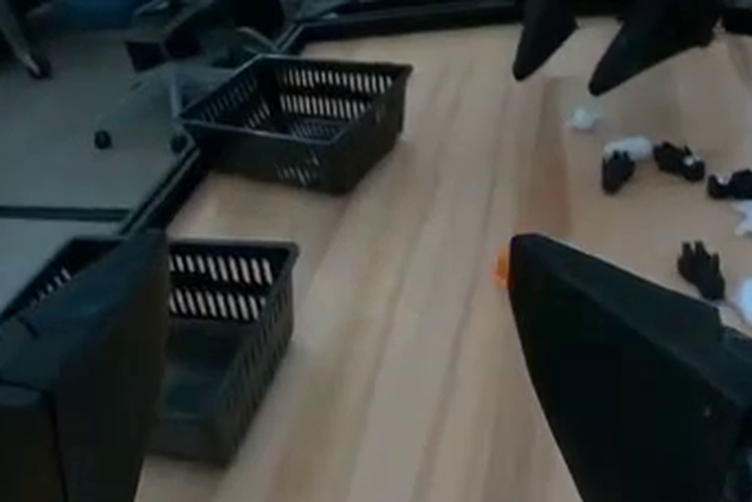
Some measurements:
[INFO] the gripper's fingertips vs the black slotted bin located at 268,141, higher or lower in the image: lower
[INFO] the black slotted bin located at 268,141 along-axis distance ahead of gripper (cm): 36.6
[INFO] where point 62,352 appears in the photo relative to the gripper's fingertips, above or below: below
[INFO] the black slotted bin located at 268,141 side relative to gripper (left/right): left
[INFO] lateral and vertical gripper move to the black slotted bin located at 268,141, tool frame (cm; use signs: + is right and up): [-4.0, -10.9]
